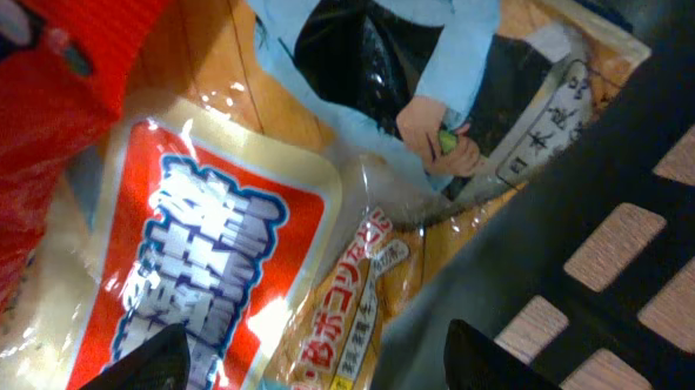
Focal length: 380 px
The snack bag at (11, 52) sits 83 millimeters from the gripper's fingertips.
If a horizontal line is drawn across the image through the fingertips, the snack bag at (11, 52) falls above it.
